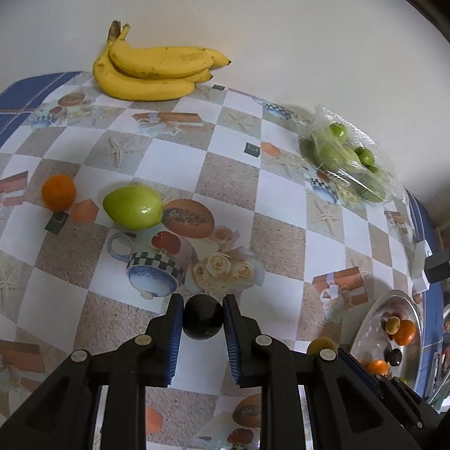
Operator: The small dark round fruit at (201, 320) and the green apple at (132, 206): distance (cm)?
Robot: About 10.7cm, straight-line.
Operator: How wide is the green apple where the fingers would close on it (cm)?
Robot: Around 5.0cm, I'd say.
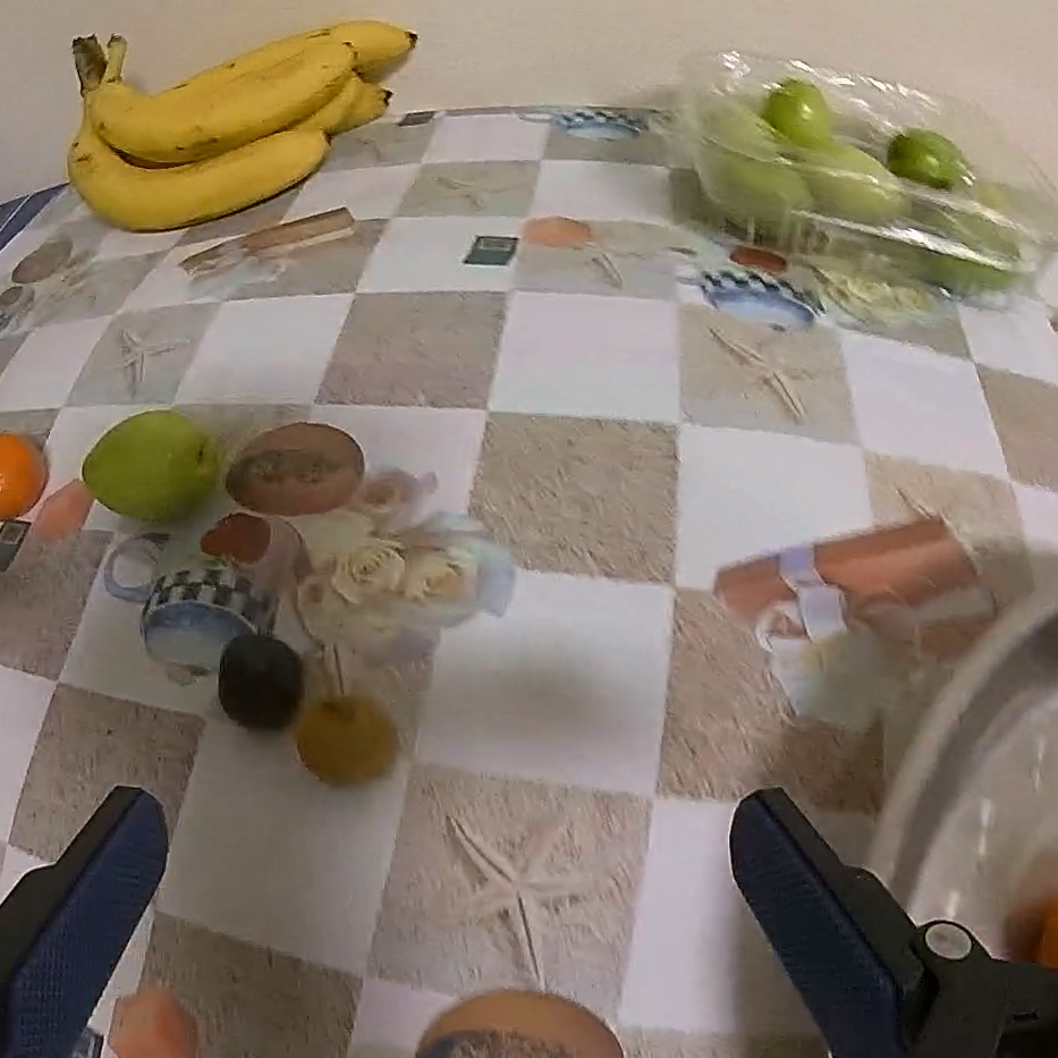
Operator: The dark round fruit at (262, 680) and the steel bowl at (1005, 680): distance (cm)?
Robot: About 21.0cm, straight-line.
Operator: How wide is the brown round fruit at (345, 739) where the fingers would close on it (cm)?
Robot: Around 2.8cm, I'd say.
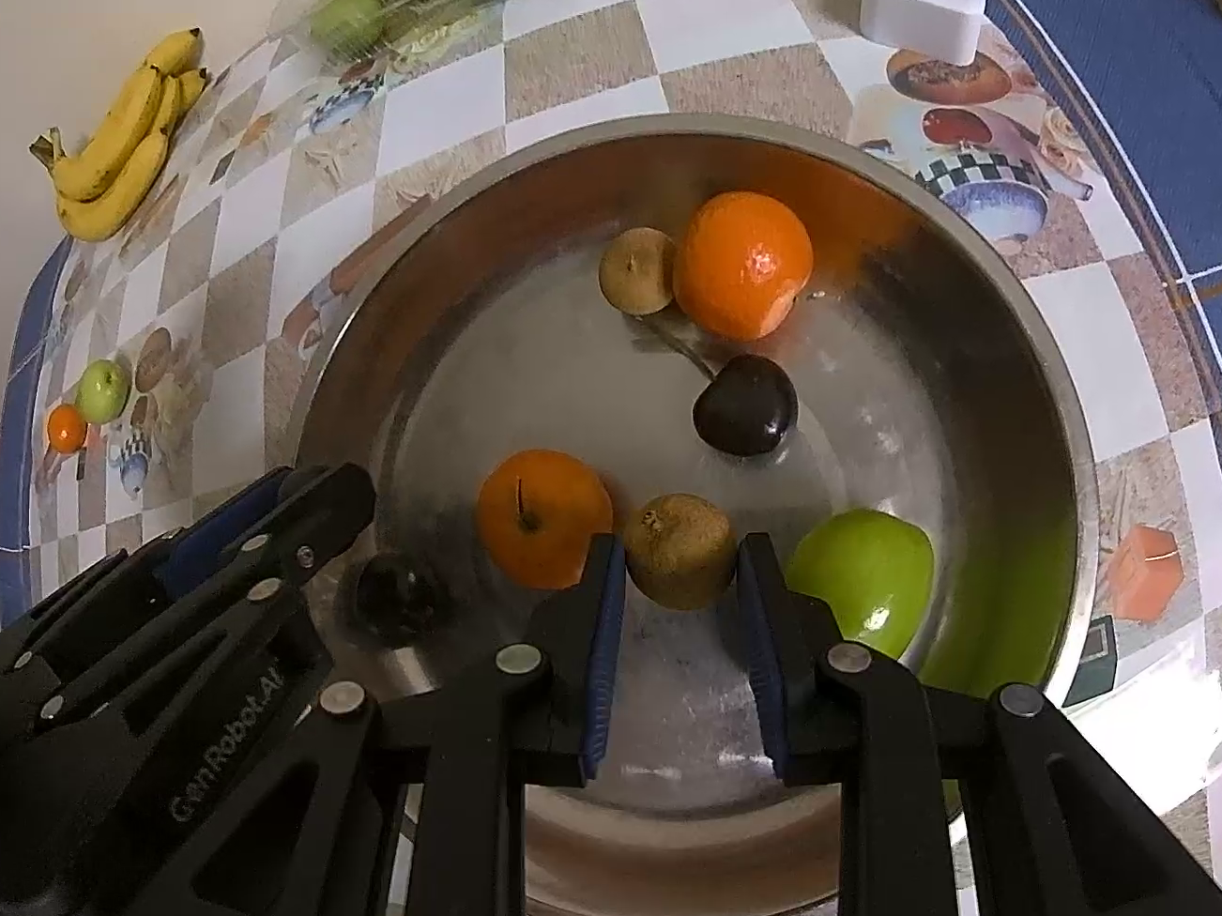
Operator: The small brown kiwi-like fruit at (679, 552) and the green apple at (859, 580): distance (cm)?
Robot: About 4.0cm, straight-line.
